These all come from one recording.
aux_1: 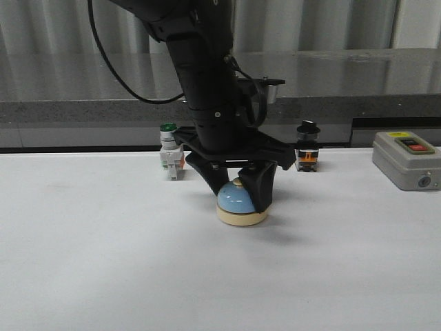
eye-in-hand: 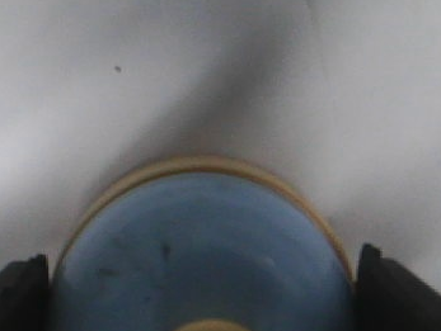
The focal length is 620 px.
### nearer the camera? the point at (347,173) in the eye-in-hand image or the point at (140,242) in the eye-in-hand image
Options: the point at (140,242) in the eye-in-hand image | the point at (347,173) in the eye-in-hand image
the point at (140,242) in the eye-in-hand image

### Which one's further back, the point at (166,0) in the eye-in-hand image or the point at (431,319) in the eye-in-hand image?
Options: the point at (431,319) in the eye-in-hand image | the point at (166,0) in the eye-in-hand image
the point at (166,0) in the eye-in-hand image

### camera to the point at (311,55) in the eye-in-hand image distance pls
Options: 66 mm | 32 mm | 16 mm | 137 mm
137 mm

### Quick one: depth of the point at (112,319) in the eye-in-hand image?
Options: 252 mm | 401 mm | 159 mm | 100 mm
100 mm

